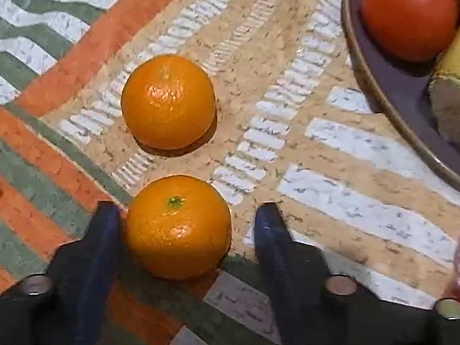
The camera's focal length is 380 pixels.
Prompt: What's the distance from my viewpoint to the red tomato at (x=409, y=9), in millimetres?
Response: The red tomato at (x=409, y=9) sits about 134 mm away.

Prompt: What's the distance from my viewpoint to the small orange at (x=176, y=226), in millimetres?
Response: The small orange at (x=176, y=226) sits about 107 mm away.

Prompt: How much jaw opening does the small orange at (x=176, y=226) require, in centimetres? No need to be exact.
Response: My estimate is 3 cm.

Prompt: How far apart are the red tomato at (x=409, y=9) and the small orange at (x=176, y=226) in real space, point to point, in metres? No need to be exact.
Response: Best guess: 0.13 m.

